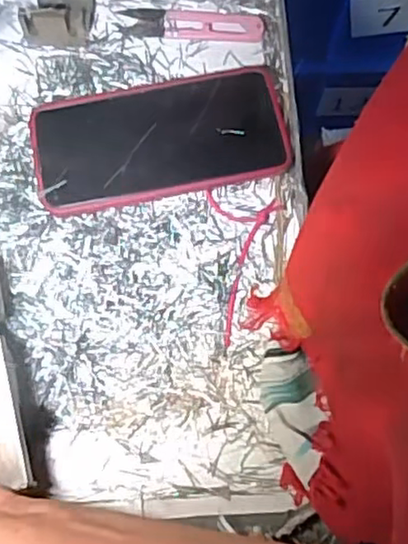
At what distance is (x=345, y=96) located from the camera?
1048 mm

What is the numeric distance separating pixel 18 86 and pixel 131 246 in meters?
0.141

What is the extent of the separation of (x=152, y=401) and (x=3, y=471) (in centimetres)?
9.8

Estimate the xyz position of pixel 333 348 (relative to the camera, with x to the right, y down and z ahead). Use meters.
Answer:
(0.061, 0.036, 0.309)

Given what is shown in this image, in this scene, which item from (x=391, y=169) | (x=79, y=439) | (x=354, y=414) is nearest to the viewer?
(x=391, y=169)

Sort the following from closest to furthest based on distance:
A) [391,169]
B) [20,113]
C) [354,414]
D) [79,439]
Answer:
1. [391,169]
2. [354,414]
3. [79,439]
4. [20,113]

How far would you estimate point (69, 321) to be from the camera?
1.298ft

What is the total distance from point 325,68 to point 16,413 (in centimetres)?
77.4

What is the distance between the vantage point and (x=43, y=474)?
38.1 cm

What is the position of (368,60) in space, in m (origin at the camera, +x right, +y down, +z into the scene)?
(0.242, -0.312, 0.939)

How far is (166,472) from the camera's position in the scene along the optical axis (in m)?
0.385

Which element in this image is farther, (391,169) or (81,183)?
(81,183)

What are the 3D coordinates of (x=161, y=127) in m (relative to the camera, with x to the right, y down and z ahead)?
(-0.028, -0.093, 0.415)

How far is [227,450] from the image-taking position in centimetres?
38.8

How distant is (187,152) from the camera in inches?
16.25

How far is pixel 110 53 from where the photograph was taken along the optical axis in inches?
17.60

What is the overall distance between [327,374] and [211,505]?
115mm

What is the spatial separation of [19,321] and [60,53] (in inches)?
7.45

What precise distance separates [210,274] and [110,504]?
0.474ft

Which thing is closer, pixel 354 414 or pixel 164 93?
pixel 354 414

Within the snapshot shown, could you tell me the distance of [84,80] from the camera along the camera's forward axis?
0.441 meters

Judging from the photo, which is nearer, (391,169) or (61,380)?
(391,169)

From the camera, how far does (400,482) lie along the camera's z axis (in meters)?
0.257
